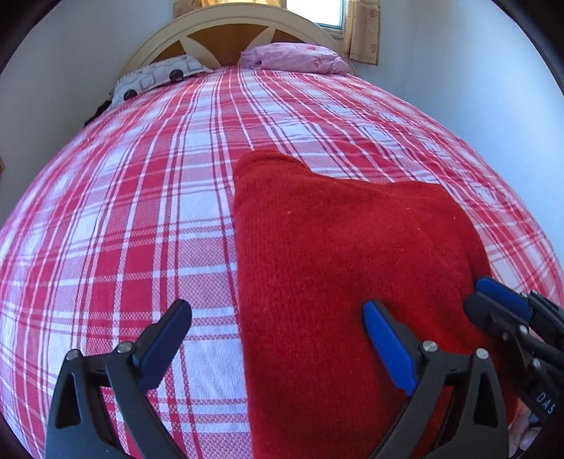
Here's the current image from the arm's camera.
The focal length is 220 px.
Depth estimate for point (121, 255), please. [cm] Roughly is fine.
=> 17 centimetres
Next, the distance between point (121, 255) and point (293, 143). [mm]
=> 268 millimetres
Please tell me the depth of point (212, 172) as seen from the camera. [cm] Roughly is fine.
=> 25 centimetres
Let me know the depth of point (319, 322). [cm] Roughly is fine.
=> 10 centimetres
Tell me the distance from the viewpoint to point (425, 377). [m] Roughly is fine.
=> 0.05 metres
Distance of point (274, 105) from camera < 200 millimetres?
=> no
